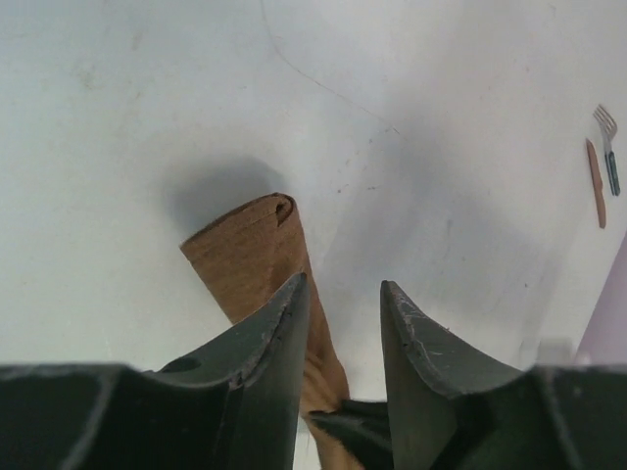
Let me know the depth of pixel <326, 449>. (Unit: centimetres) 32.2 centimetres
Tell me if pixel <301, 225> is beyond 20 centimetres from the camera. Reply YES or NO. YES
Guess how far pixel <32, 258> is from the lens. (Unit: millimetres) 215 millimetres
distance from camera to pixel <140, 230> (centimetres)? 24.1 centimetres
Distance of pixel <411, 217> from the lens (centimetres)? 38.0 centimetres
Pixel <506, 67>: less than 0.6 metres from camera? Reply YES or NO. YES
